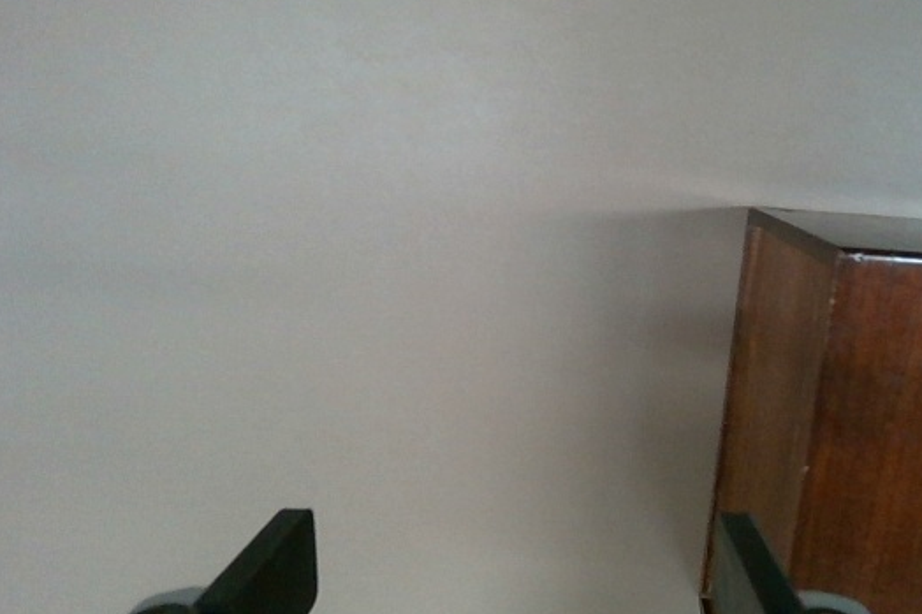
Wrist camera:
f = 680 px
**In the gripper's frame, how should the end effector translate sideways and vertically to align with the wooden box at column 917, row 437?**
Right: 7 inches, then down: 1 inch.

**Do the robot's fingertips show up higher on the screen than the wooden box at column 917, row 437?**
No.

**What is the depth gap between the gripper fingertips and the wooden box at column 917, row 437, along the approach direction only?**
7 inches.

